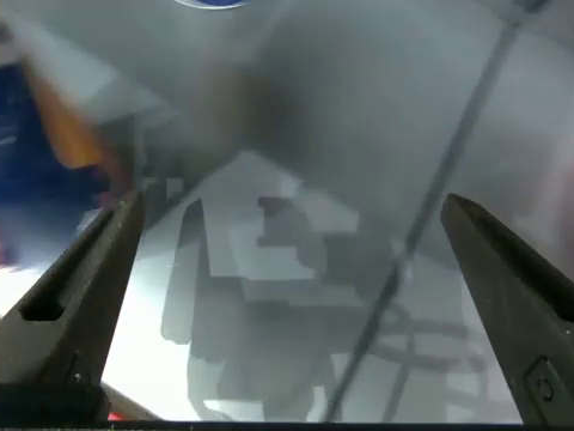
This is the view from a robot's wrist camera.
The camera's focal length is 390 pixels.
**Question:** Give the depth of point (251, 268) relative to the camera. Round it.
**Answer:** 19 cm or so.

**Question:** distance point (548, 354) and point (270, 267)
Round it.
**Answer:** Around 13 cm.

**Question:** How far off is point (548, 354) from whoever took this picture? Round it.
**Answer:** The depth is 8 cm.

**Question:** camera-to-point (428, 95) minus camera-to-point (270, 267)? Round it.
**Answer:** About 5 cm further away.

